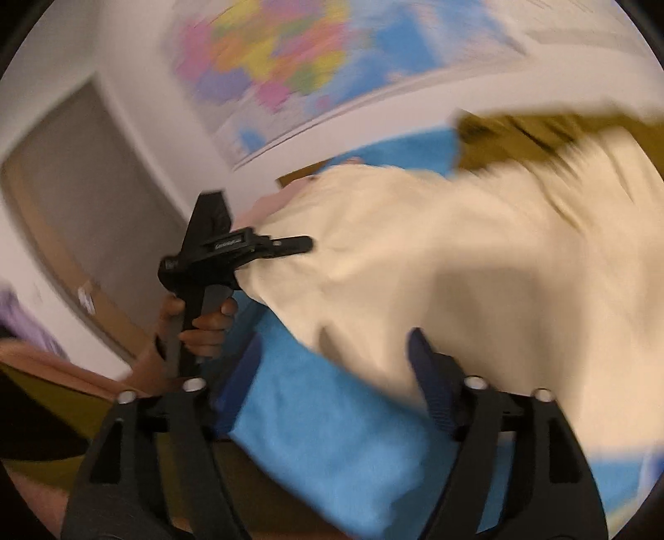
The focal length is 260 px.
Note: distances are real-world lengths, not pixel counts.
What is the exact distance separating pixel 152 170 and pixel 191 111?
2.369ft

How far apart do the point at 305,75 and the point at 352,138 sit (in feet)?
0.630

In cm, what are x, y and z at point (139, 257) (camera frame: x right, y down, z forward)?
(-112.1, -9.5, 116.2)

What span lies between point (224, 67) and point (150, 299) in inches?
50.31

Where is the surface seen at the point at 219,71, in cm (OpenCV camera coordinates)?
(-33.9, -59.7, 52.5)

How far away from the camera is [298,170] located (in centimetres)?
71.4

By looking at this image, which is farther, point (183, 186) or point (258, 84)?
point (183, 186)

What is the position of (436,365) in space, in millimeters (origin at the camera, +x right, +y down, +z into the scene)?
(38, 34, 87)

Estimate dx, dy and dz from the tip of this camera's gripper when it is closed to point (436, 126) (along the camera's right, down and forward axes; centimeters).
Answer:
(19.7, -32.4, 28.3)

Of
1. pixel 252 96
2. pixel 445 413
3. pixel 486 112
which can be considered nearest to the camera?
pixel 445 413

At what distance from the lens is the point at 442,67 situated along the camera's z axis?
0.314m

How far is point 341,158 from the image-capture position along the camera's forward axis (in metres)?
0.584

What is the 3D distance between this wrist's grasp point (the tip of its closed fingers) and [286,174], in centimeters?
73.0

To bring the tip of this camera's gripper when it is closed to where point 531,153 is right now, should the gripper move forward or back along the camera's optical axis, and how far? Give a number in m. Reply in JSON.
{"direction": "forward", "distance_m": 0.077}

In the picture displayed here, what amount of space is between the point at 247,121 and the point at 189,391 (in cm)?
79.7

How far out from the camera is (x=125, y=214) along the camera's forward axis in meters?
1.078

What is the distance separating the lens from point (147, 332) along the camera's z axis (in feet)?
3.916

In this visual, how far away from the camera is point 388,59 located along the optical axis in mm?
352

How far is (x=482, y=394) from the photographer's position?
0.067 meters

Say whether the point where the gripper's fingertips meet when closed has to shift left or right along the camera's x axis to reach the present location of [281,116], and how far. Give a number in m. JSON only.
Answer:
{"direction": "left", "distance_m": 0.142}

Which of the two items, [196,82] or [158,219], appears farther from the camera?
[158,219]

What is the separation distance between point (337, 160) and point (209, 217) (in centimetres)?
42.7

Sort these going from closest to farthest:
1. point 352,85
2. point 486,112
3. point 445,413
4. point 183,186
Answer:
point 445,413
point 486,112
point 352,85
point 183,186

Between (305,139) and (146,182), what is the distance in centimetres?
119.1

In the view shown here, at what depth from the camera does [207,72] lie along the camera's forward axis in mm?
540

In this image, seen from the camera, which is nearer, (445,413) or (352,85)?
(445,413)

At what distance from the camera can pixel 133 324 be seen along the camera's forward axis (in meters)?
1.126
